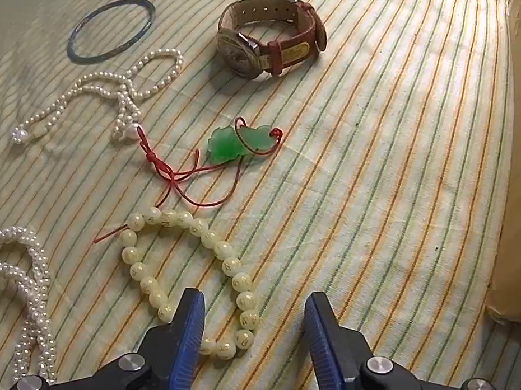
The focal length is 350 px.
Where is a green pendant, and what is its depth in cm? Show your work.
Position in the image: (223, 146)
Edge pixels: (208, 148), (269, 132)
Size in the image = √((269 - 208)² + (148 - 132)²) = 63 px
Physical size ≈ 2.9 cm
Distance from the camera = focal length × physical size / size in the image = 350 × 2.9 / 63 = 16.1 cm
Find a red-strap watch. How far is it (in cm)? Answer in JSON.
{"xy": [248, 55], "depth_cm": 16.1}
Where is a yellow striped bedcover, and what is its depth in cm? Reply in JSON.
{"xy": [376, 206], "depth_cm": 14.0}
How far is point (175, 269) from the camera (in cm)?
14.0
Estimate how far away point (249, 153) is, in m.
0.154
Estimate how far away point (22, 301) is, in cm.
14.4
